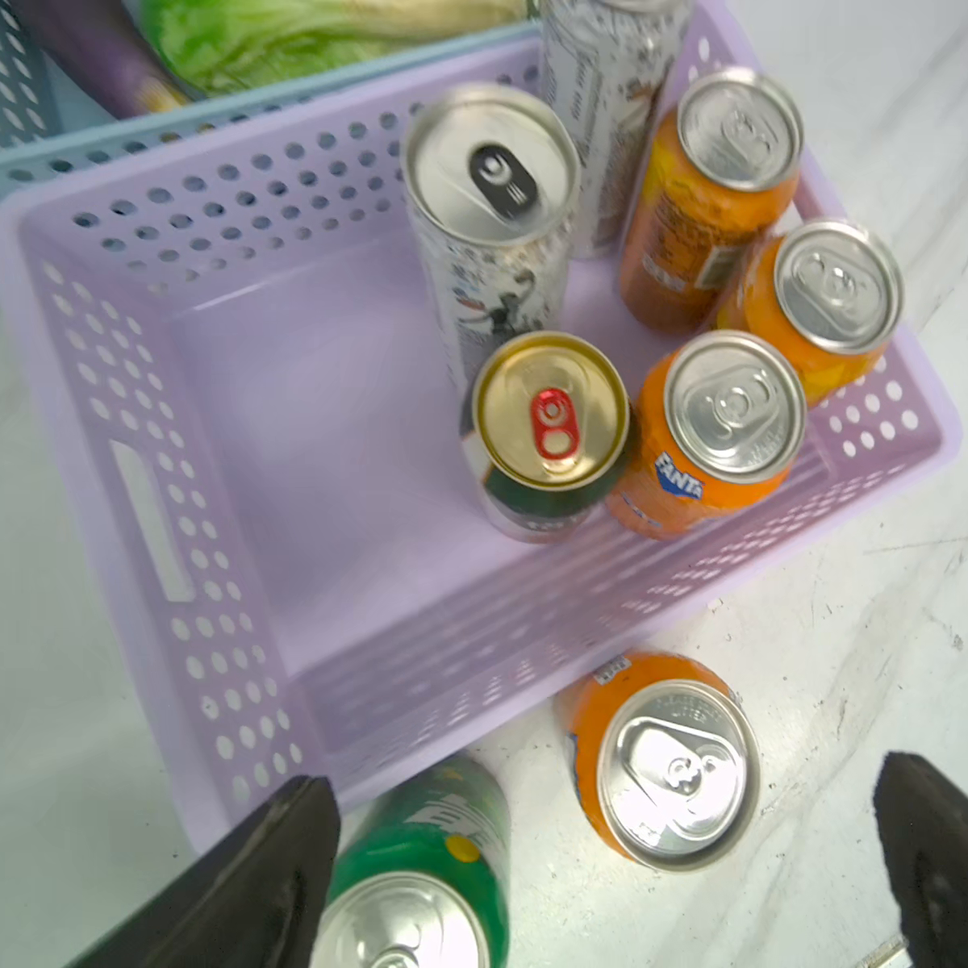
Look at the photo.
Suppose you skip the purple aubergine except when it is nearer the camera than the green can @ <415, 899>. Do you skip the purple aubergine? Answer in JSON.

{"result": "yes"}

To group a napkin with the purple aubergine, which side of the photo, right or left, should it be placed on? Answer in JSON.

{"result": "left"}

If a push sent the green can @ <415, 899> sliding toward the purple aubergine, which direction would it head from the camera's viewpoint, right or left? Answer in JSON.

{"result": "left"}

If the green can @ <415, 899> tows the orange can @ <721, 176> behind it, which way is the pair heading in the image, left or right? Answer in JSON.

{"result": "left"}

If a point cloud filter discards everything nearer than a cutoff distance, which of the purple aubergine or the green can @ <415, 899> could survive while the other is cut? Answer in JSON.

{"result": "the purple aubergine"}

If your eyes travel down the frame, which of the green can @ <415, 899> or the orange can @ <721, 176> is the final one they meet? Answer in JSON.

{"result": "the green can"}

